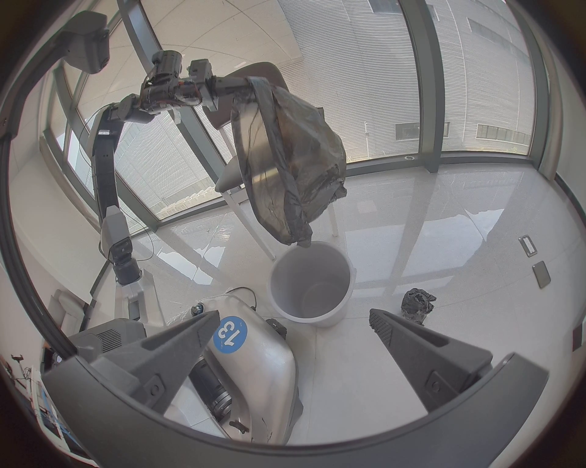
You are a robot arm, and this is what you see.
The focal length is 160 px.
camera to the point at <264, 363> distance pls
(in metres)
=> 0.281m or so.
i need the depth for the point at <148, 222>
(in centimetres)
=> Around 150.2cm.
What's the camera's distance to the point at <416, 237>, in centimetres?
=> 57.5cm.
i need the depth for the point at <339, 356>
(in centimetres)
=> The camera is 42.2cm from the point at <339, 356>.
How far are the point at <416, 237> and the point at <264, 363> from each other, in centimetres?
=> Looks like 72.4cm.
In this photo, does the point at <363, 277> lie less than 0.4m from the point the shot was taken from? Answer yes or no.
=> no
